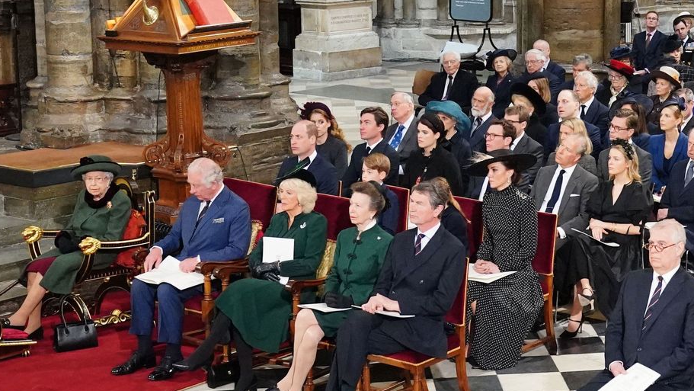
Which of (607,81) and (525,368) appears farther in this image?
(607,81)

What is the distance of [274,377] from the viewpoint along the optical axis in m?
7.83

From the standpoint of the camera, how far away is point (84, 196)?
884 cm

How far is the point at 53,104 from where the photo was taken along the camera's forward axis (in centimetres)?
1097

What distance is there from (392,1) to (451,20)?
979 mm

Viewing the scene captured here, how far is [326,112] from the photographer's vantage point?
979cm

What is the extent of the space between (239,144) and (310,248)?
3.50 metres

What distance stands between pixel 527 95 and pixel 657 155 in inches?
50.3

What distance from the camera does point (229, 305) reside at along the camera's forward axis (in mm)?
7468

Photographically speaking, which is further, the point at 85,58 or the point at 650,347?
the point at 85,58

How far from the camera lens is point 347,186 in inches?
372

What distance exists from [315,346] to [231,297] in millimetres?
629

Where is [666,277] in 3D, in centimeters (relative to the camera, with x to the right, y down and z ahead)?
(150, 38, 617)

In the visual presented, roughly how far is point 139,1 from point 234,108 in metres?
1.96

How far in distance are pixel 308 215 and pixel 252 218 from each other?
103 centimetres

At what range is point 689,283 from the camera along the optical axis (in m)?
6.11

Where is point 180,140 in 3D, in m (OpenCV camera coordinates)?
(-1.20, -0.39, 9.58)

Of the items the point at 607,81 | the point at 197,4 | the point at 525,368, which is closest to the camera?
the point at 525,368

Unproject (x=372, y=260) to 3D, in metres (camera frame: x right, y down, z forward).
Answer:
(0.14, 0.36, 7.32)

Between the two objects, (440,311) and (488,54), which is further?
(488,54)

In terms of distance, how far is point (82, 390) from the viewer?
760 cm

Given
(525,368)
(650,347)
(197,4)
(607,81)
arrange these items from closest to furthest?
(650,347), (525,368), (197,4), (607,81)

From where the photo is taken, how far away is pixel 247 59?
36.8 feet
